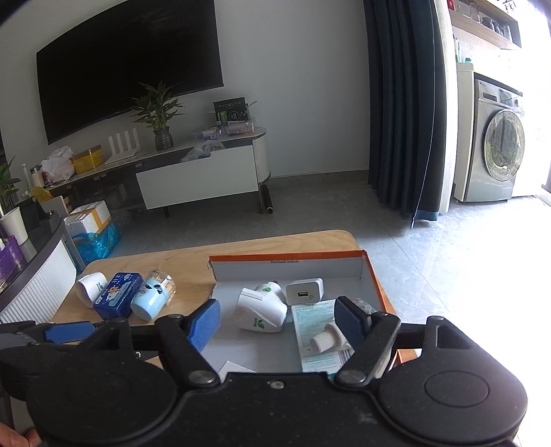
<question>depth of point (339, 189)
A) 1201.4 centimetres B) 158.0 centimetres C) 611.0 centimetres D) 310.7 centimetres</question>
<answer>B)</answer>
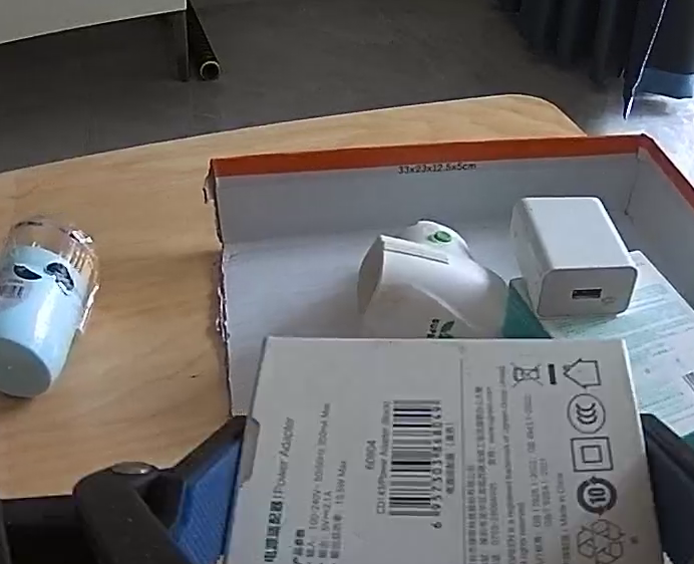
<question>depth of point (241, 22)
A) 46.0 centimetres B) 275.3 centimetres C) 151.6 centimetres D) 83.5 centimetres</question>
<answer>C)</answer>
